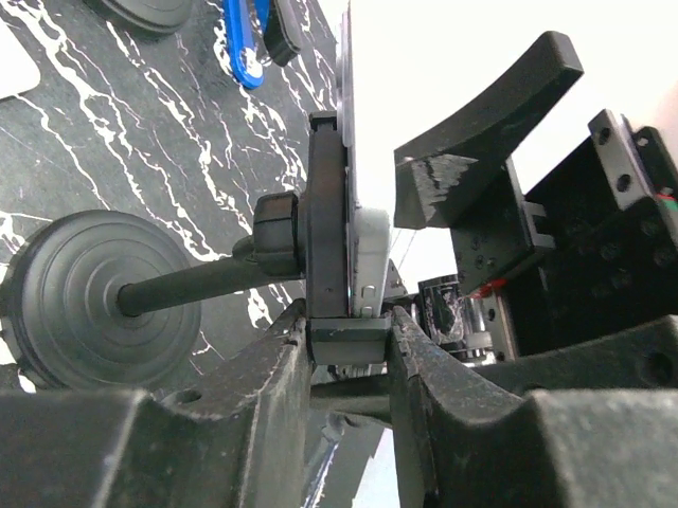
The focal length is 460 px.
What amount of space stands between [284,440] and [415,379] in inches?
1.14

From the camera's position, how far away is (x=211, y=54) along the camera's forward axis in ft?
1.297

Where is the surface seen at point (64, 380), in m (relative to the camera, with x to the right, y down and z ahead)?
(-0.138, 0.064, 0.232)

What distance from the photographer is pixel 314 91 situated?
53.2 centimetres

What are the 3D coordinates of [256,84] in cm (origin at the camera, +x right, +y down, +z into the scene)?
(-7.6, -15.8, 42.9)

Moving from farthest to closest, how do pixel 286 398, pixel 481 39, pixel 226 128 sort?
pixel 481 39, pixel 226 128, pixel 286 398

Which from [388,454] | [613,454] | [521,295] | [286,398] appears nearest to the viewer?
[613,454]

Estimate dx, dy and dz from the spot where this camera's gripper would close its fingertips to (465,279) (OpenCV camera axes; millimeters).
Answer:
(55, -7, 60)

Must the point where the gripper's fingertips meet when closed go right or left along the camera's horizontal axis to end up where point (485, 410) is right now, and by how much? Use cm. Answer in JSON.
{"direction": "right", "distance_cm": 1.9}

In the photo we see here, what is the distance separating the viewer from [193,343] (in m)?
0.312

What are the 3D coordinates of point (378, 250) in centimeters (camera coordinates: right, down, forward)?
(0.9, -0.1, 10.8)

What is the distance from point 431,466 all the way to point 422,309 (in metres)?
0.407

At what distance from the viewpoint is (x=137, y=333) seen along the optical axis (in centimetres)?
27.3

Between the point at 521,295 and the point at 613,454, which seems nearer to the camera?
the point at 613,454

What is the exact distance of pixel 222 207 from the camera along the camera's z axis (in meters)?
0.369

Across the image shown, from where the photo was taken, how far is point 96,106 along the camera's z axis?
11.57 inches

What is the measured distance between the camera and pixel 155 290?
9.44 inches

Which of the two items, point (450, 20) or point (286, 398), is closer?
point (286, 398)

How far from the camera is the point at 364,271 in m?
0.113

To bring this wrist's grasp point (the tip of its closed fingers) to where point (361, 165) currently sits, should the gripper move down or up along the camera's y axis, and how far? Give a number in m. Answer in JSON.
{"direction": "up", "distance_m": 0.039}

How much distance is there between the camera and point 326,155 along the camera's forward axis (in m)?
0.135

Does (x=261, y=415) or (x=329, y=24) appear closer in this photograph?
(x=261, y=415)

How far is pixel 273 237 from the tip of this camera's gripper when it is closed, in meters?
0.034

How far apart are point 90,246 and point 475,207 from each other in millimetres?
214

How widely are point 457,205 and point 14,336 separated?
219 millimetres

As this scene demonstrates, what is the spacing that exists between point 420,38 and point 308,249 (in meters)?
0.558

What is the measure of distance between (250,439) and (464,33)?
2.038 ft
